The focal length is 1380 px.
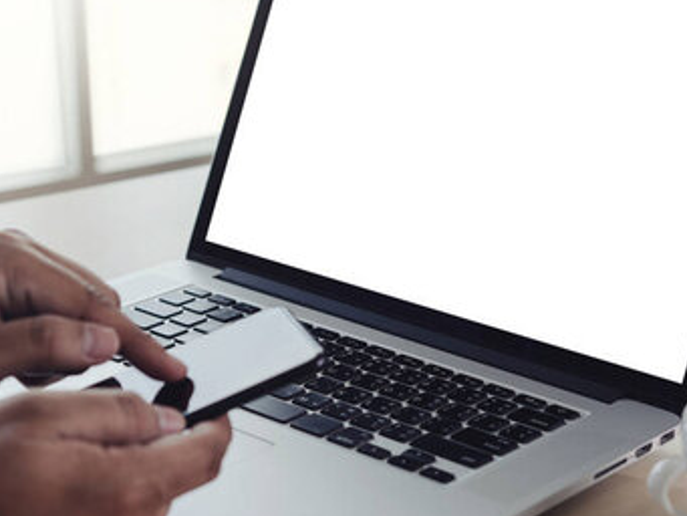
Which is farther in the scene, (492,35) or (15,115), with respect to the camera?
(15,115)

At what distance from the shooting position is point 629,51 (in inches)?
34.2

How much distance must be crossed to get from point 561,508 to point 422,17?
1.26 feet

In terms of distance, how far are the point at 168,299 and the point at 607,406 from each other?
13.7 inches

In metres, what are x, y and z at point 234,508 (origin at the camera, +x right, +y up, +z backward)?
(-0.06, -0.13, -0.73)

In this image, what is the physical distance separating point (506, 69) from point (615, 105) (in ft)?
0.31

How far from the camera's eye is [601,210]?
85cm

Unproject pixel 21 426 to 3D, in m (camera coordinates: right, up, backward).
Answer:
(-0.15, -0.08, -0.63)

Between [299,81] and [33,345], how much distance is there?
0.39 meters

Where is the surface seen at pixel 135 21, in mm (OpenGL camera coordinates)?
(-527, 602, -3527)

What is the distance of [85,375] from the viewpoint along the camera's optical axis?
89 cm

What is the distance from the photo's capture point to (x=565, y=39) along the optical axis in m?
0.90

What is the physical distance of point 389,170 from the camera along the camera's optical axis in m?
0.97

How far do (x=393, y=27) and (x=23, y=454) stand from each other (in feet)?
1.60

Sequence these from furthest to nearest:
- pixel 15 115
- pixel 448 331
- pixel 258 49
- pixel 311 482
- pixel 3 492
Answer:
pixel 15 115
pixel 258 49
pixel 448 331
pixel 311 482
pixel 3 492

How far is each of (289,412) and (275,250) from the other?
222 mm

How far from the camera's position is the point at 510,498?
28.4 inches

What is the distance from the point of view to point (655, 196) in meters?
0.83

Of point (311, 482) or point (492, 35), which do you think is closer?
point (311, 482)

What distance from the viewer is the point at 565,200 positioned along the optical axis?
0.87 meters

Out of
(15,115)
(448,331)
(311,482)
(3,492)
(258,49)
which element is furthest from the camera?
(15,115)

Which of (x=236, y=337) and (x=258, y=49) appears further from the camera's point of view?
(x=258, y=49)

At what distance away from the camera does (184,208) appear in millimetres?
1322
